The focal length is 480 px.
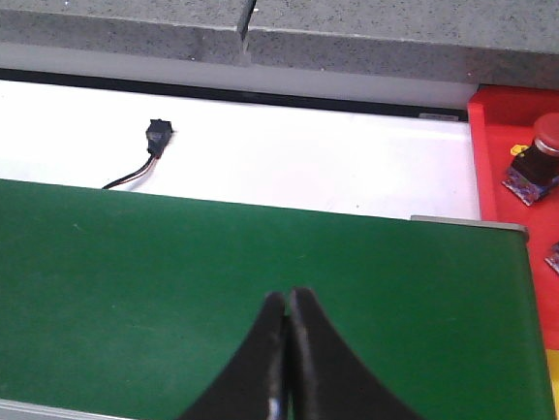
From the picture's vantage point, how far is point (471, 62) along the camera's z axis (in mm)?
406

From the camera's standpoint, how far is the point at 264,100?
0.497 metres

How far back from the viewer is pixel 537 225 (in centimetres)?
39.8

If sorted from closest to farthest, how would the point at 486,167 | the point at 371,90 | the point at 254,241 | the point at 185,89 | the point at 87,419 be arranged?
1. the point at 87,419
2. the point at 254,241
3. the point at 486,167
4. the point at 371,90
5. the point at 185,89

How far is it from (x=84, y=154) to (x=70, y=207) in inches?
5.34

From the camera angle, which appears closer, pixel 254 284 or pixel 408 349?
pixel 408 349

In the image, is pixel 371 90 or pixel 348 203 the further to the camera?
pixel 371 90

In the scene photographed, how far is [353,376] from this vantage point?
76 mm

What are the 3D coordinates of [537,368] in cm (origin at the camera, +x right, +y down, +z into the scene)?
(14.5, 8.9, 27.2)

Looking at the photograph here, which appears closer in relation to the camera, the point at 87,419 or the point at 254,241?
the point at 87,419

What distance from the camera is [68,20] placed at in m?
0.437

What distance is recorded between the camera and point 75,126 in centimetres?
48.3

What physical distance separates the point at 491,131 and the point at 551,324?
194mm

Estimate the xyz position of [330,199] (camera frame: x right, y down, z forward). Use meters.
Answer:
(0.046, -0.010, 0.424)

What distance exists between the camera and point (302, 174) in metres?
0.442

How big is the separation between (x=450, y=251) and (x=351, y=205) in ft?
0.398

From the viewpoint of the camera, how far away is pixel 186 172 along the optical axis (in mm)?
446

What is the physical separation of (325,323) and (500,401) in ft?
0.713

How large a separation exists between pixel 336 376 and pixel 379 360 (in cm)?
21.5

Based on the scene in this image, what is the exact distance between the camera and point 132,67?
0.495 m

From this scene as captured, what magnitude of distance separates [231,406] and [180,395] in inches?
8.61

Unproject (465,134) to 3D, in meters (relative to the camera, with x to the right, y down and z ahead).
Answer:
(0.181, -0.074, 0.464)

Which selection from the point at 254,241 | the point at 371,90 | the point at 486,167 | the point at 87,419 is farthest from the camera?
the point at 371,90
